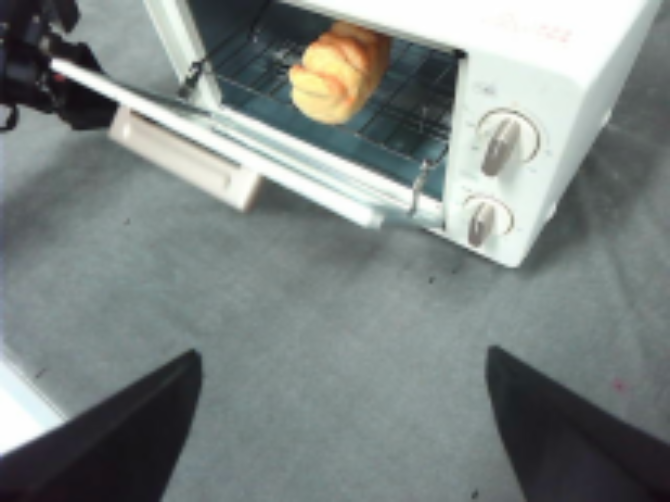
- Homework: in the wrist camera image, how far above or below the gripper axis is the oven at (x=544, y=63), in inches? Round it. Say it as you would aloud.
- three inches up
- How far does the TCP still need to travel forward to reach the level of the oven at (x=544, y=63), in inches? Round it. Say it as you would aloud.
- six inches
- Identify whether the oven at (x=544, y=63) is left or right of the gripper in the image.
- right
